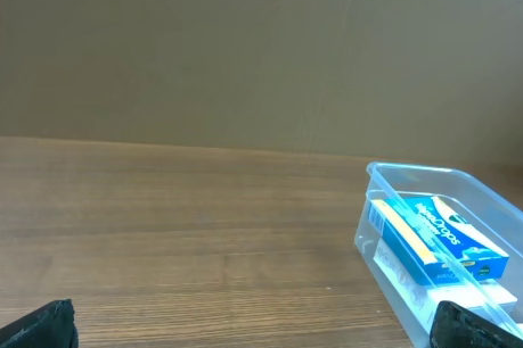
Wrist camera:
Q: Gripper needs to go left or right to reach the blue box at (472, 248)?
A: Right
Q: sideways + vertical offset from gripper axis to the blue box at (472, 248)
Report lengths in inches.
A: Right: 8 inches and down: 5 inches
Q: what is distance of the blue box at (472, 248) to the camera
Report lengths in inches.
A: 13 inches
